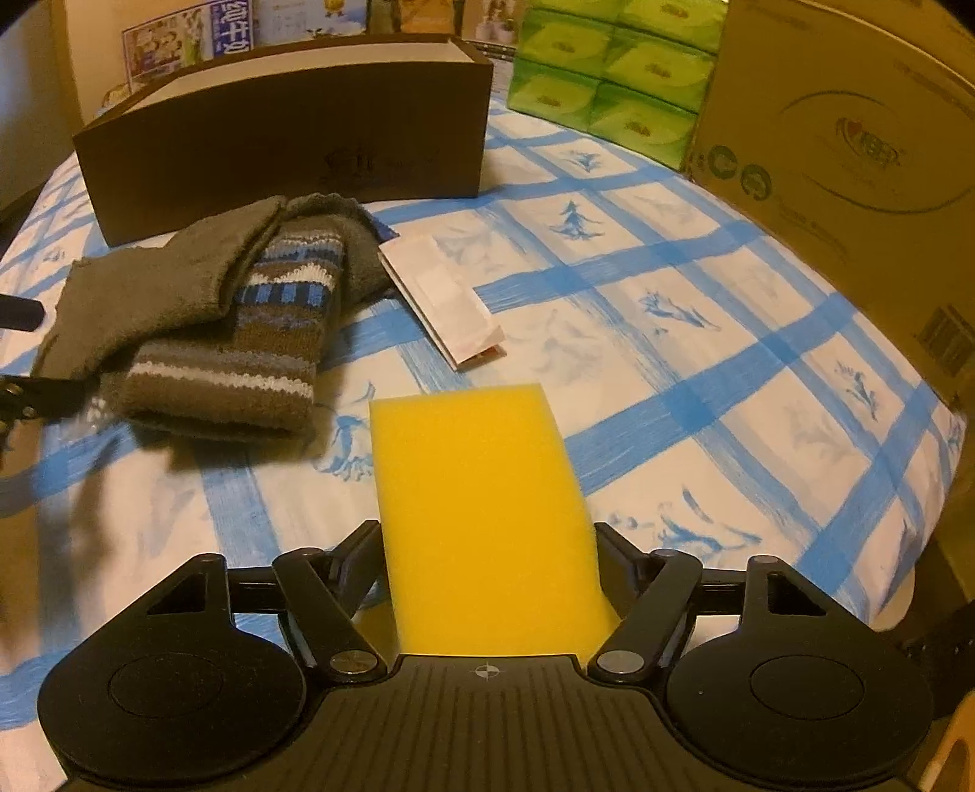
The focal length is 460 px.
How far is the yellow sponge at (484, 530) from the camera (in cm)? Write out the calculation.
Real size ≈ 5.8 cm
Edges: (384, 545), (589, 515)
Size in pixels = √((589 − 384)² + (545 − 515)²) = 207 px
Depth = focal length × real size / size in pixels = 460 × 5.8 / 207 = 12.9 cm
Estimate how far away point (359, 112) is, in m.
0.261
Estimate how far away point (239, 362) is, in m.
0.167
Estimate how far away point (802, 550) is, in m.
0.177
